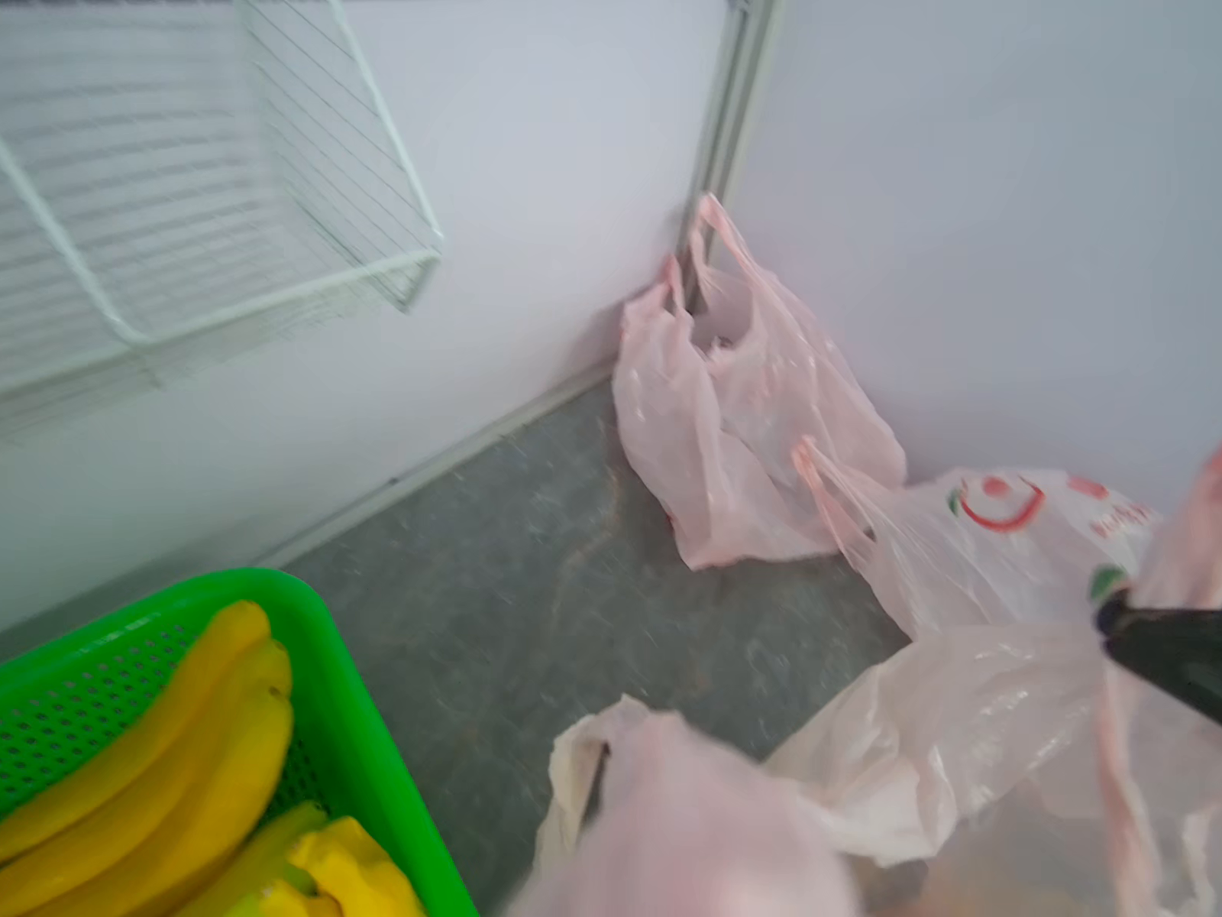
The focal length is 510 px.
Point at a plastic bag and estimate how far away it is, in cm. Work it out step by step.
Pixel: (765, 406)
Endpoints: (650, 289), (825, 552)
Apparent size = sqrt((825 - 650)**2 + (552 - 289)**2) = 316 px
True size ~ 33.6 cm
Distance from the camera = focal length * true size / apparent size = 510 * 33.6 / 316 = 54.2 cm
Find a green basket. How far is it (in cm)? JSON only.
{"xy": [47, 733], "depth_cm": 29.4}
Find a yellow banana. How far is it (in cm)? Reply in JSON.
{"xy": [221, 807], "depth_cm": 25.9}
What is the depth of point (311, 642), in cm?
30.5
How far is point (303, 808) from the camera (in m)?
0.28
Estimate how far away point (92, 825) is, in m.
0.28
